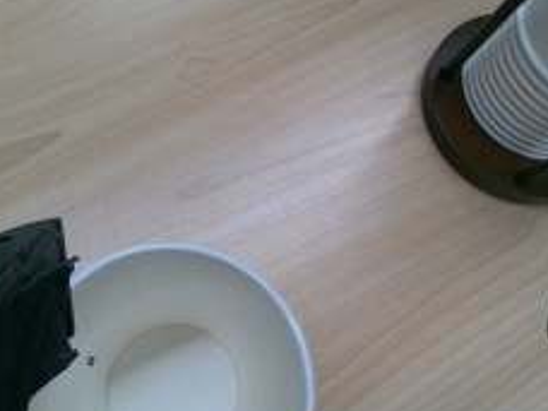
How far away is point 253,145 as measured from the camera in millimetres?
254

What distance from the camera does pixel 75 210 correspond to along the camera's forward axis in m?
0.229

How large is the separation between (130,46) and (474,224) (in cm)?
19.1

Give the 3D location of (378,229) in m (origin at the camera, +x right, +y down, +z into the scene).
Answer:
(0.050, 0.012, 0.250)

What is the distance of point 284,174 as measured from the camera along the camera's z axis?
25.1cm

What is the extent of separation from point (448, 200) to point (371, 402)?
105mm

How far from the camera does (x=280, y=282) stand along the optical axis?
9.19 inches

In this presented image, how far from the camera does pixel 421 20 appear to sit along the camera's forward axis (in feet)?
0.974

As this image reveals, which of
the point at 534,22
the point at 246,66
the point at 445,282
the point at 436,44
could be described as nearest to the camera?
the point at 534,22

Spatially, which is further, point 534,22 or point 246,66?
point 246,66

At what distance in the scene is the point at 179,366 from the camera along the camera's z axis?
214mm

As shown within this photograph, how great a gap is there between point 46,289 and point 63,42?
0.687 ft

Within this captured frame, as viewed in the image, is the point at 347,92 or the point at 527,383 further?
the point at 347,92

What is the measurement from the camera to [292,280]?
0.770 feet

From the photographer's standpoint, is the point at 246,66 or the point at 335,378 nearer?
the point at 335,378

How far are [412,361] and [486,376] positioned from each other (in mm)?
36

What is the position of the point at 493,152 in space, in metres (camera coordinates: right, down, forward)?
(0.107, -0.026, 0.260)

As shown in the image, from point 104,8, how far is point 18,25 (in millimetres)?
42

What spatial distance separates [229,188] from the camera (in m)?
0.244

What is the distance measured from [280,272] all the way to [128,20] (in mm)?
148

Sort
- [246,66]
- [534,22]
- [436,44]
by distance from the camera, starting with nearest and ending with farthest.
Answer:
[534,22], [246,66], [436,44]

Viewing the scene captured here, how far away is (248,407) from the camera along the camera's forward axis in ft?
0.647

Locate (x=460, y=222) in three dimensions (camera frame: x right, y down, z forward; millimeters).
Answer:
(91, 9, 258)
